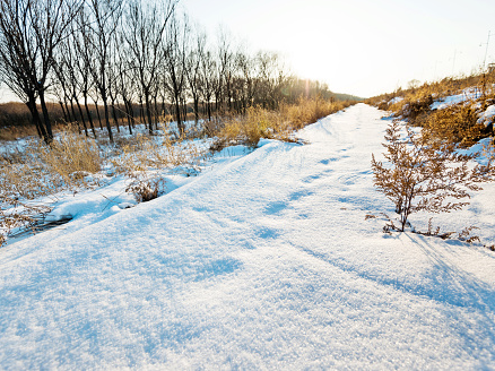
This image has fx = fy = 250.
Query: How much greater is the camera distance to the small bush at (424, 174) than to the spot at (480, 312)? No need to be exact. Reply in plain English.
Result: By about 0.4 metres.
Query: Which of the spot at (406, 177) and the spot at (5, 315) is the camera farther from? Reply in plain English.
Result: That's the spot at (406, 177).
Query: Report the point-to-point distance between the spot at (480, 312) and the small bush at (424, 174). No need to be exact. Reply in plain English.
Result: I'd say 0.8 metres.
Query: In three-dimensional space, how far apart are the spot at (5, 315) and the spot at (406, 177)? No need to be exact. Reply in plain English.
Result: Roughly 2.3 metres in a straight line.
